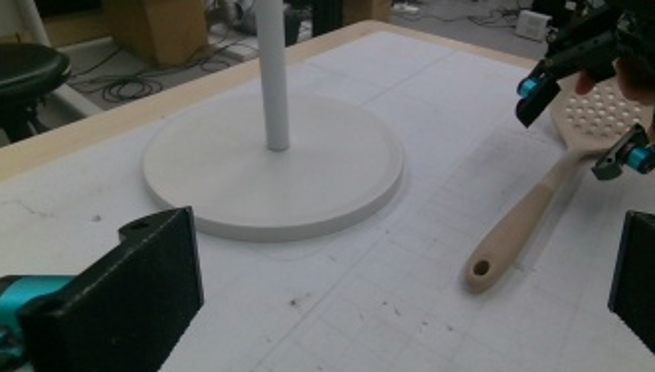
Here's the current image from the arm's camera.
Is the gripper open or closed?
The gripper is open.
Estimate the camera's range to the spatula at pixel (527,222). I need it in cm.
28.9 centimeters.
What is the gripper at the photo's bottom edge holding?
Nothing
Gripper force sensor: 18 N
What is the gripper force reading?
18 N
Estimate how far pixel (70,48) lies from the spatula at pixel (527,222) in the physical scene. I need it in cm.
260.7 centimeters.
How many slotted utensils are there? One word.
One
